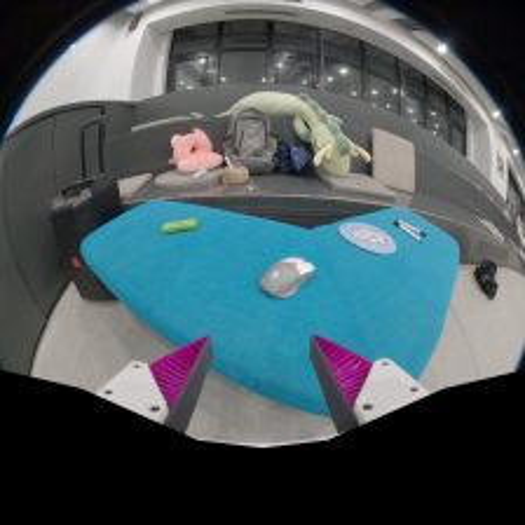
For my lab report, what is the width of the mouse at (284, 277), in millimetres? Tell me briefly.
The breadth of the mouse at (284, 277) is about 63 millimetres.
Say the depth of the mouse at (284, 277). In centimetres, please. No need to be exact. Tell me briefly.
The z-distance from the camera to the mouse at (284, 277) is 38 centimetres.
